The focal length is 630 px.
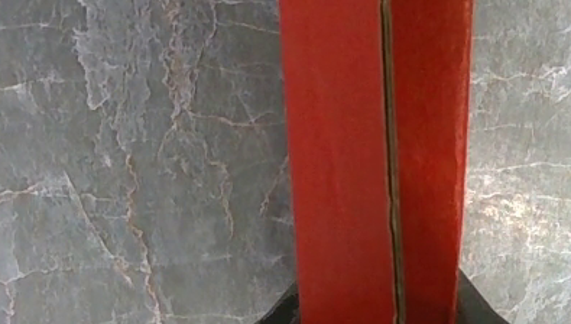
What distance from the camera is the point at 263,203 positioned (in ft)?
0.578

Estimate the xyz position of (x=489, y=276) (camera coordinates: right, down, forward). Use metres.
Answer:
(0.060, 0.034, 0.175)

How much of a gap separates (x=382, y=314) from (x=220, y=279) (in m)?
0.100

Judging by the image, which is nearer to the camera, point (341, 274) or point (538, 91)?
point (341, 274)

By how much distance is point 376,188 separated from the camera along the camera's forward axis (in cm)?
8.5

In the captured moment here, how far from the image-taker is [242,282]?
18.4 centimetres

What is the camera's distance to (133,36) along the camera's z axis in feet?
0.548

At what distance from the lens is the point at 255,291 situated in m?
0.185

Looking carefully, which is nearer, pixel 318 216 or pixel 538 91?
pixel 318 216

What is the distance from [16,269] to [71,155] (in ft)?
0.131

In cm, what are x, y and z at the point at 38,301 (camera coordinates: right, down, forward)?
(-7.1, 4.1, 19.4)

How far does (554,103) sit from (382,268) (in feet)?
0.314

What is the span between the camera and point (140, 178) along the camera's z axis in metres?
0.178

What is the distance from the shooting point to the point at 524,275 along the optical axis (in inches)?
6.83

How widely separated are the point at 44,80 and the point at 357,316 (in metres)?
0.117

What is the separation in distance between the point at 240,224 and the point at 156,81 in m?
0.044

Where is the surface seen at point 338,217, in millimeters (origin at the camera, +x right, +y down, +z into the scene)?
(8, 8, 87)

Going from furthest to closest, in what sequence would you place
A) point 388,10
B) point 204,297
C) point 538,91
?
point 204,297, point 538,91, point 388,10

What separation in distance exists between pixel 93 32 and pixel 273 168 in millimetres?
56

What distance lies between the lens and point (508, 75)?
15.8 cm

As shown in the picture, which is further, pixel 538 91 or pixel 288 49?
pixel 538 91

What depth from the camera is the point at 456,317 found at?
0.103 m

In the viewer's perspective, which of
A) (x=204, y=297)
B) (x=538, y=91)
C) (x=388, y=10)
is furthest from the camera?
(x=204, y=297)
